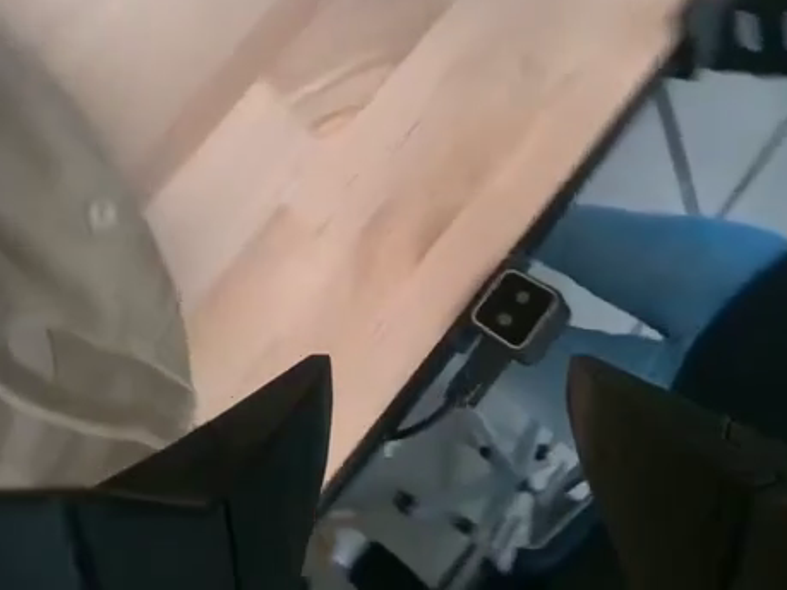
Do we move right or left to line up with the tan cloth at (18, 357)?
left
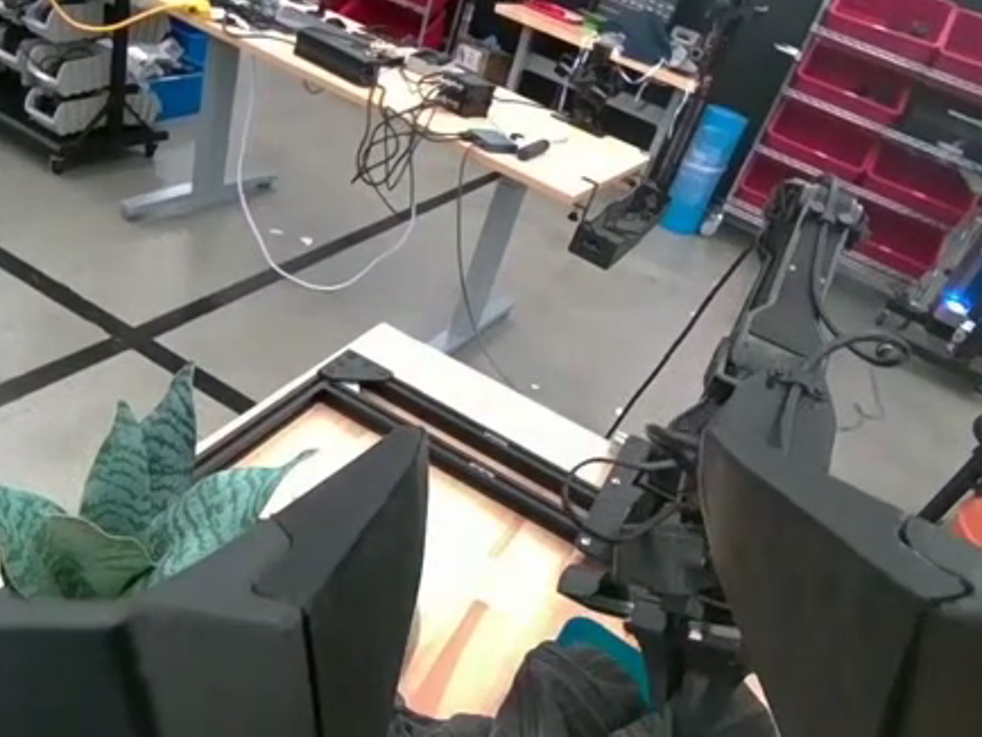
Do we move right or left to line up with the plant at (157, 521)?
left
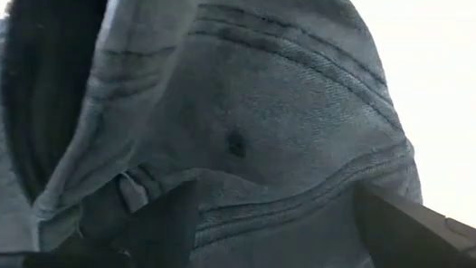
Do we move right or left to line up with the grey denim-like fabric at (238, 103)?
left
